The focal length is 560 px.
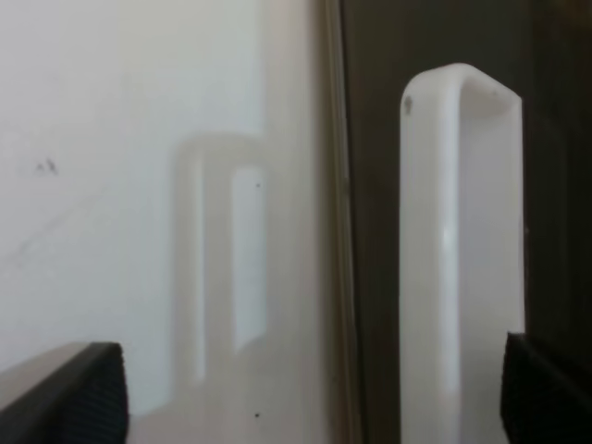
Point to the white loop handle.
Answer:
(460, 260)

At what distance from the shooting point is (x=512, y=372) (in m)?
0.113

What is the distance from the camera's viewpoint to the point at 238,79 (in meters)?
0.155

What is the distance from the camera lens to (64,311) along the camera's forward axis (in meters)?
0.117

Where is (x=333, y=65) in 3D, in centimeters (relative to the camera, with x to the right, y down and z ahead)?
(1.1, -5.1, 18.1)

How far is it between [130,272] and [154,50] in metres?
0.054

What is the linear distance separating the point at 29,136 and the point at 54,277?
2.9cm

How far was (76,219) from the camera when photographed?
0.395 ft

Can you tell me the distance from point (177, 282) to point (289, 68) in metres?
0.074

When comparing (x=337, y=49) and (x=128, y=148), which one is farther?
(x=337, y=49)

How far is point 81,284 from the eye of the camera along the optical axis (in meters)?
0.120

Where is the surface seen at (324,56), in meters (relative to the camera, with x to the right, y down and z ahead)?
(0.008, -0.053, 0.180)

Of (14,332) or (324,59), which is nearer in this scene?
(14,332)

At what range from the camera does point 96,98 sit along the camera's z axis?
0.126m

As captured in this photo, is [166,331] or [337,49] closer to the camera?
[166,331]

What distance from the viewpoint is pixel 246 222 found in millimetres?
152

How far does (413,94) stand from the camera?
0.112 metres
